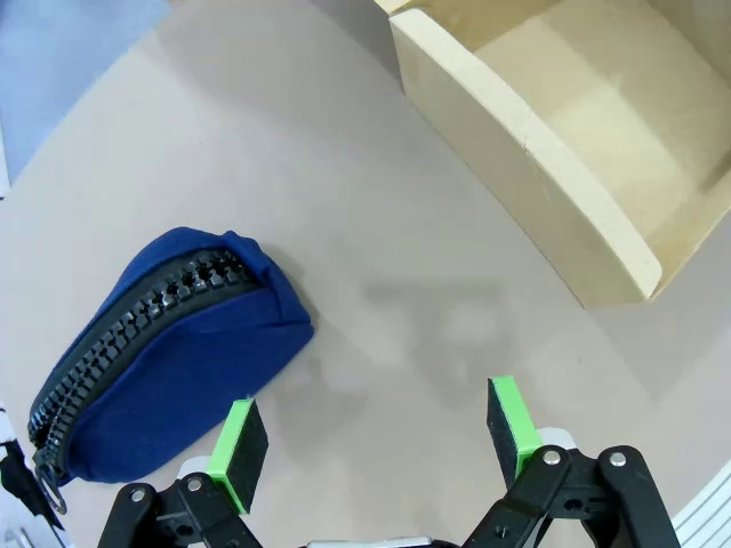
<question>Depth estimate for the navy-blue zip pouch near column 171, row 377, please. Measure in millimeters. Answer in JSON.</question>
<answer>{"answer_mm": 193}</answer>
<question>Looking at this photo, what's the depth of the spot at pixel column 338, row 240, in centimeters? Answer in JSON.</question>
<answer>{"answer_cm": 26.4}</answer>
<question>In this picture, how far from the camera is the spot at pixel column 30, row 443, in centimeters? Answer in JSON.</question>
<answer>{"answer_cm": 29.2}</answer>
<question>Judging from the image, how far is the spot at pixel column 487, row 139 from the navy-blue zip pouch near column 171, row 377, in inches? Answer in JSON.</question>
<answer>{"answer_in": 8.1}</answer>
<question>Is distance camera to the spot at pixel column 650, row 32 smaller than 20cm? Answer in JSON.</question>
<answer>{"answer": false}</answer>
